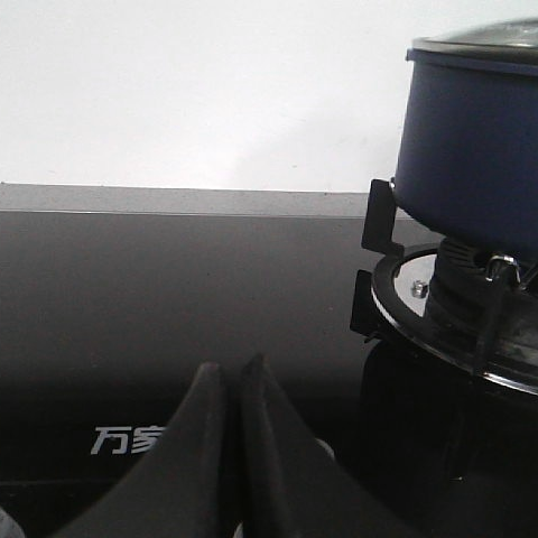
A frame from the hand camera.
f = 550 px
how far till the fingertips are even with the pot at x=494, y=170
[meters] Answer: 0.145 metres ahead.
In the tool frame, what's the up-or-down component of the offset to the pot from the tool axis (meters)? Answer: That's 0.017 metres up, gripper frame.
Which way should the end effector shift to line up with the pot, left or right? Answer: Should be right.
